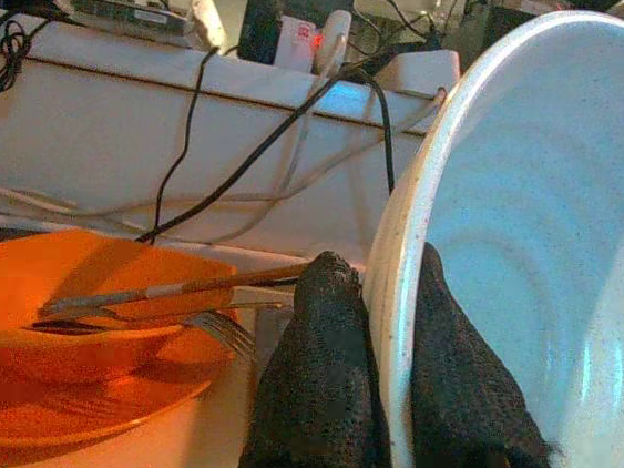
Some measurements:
<question>How far back from point (x=416, y=403) is point (x=602, y=146) along the optical axis?
[A] 0.073m [B] 0.134m</question>
<answer>A</answer>
<question>How far back from point (x=405, y=331) is point (x=254, y=155) along the optical axis?
[A] 0.169m [B] 0.364m</question>
<answer>B</answer>
<question>Give the depth of point (x=118, y=100) relative to the camera.
[A] 0.936m [B] 0.457m [C] 0.223m</question>
<answer>B</answer>
<question>dist point (x=145, y=54) to point (x=602, y=146)?
[A] 0.095m [B] 0.885m [C] 0.421m [D] 0.200m</question>
<answer>C</answer>
